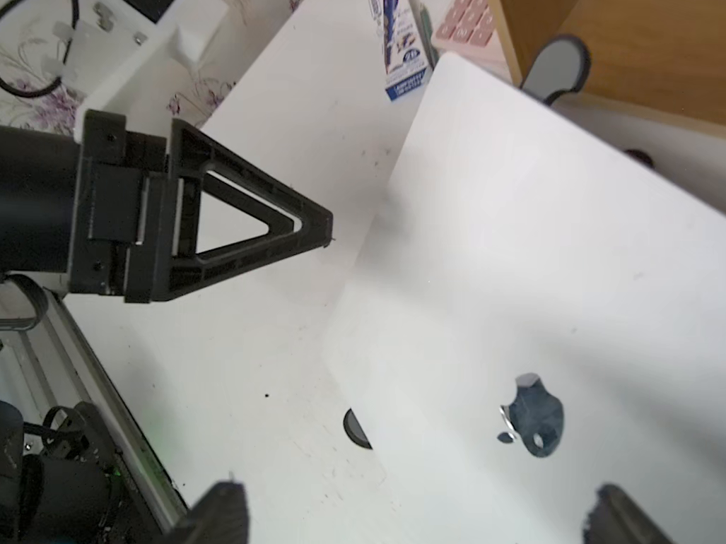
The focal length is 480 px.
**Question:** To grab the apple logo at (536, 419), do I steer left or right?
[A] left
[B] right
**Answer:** B

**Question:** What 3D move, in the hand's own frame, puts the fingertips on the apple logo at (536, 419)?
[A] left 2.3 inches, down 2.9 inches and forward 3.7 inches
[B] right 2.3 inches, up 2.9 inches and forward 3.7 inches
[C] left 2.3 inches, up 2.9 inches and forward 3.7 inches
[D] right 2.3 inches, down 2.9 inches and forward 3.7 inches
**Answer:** D

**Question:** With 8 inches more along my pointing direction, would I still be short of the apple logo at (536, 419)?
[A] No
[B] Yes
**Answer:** A

